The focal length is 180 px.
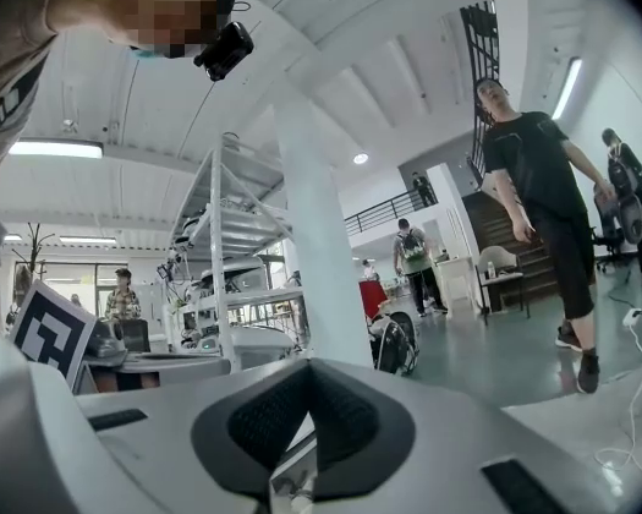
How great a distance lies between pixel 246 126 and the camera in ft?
4.674

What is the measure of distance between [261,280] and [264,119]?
4.556ft

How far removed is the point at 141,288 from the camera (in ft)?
10.248

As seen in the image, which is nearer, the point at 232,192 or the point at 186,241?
the point at 186,241

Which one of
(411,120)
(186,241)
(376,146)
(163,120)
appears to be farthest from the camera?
(376,146)

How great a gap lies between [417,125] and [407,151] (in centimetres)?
88.3

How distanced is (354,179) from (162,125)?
220.68 inches

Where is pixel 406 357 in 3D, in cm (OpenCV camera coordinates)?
(51.0, 58.8, 95.3)

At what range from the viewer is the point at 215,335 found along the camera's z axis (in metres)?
1.162

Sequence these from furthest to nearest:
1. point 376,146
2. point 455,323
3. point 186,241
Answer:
point 376,146 > point 455,323 > point 186,241

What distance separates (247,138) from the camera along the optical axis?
151.5cm

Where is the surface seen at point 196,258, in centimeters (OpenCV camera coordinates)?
(-94.7, 0.8, 123.4)

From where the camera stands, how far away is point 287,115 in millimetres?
1080

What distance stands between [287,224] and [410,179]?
5244 mm

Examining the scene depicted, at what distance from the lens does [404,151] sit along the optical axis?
4917 millimetres

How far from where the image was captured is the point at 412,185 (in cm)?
493.2

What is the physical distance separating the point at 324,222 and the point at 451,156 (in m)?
5.599

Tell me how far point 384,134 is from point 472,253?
15.754ft

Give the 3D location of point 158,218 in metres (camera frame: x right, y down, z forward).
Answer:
(-2.862, -0.715, 2.572)

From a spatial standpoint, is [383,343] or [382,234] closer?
[383,343]

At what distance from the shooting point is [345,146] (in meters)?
4.871

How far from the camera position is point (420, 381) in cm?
87.7
